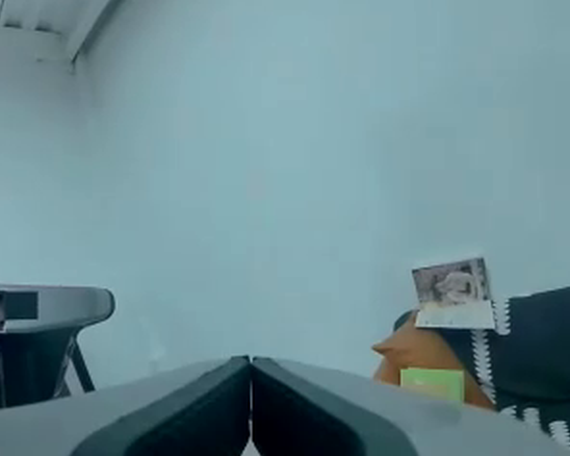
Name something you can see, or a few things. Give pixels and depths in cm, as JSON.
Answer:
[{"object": "book", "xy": [434, 383], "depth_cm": 62.8}]

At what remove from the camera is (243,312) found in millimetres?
1308

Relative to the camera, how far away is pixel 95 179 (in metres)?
1.806

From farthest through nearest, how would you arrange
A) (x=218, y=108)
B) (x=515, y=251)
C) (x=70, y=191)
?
(x=70, y=191)
(x=218, y=108)
(x=515, y=251)

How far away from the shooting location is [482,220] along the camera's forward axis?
778mm

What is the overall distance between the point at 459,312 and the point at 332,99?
77.8 centimetres

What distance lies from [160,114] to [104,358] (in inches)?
62.51

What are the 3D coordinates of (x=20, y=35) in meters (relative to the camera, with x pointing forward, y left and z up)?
(1.361, 1.884, 1.429)

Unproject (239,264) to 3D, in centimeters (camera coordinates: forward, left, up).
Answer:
(127.0, 19.9, -16.3)

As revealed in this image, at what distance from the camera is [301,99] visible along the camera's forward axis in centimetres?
100.3

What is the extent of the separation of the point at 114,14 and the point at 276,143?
1629mm

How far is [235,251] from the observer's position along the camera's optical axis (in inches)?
49.93

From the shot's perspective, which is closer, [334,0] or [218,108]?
[334,0]

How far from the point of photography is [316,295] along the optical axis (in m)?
1.101

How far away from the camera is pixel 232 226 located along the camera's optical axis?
1.255m

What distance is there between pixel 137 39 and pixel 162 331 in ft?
5.994

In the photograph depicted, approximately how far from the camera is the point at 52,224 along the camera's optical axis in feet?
5.030

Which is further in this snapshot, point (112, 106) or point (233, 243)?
point (112, 106)
